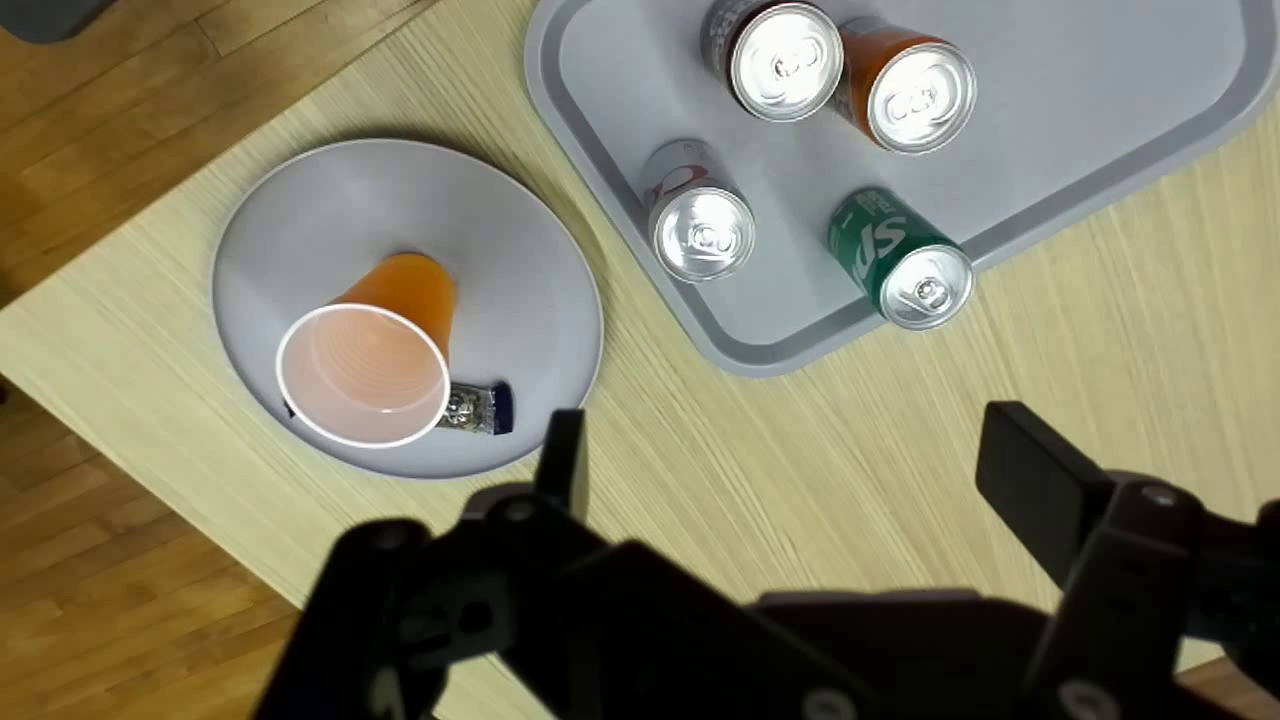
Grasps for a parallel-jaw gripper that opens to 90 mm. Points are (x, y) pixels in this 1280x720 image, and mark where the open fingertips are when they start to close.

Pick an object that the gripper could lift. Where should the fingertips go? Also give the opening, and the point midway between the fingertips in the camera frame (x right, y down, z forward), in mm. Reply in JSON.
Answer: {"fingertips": [[855, 308], [958, 222]], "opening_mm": 76, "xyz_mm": [155, -51, 438]}

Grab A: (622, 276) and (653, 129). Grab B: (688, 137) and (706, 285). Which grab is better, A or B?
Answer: B

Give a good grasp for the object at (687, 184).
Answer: [[633, 238], [761, 191]]

